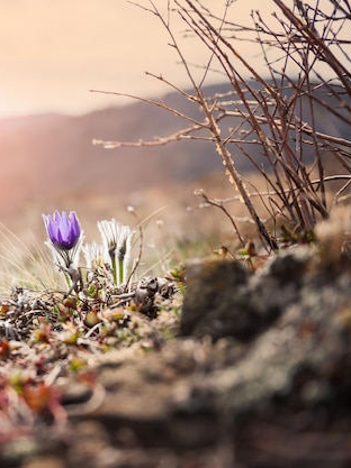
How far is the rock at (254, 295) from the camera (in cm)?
90.3
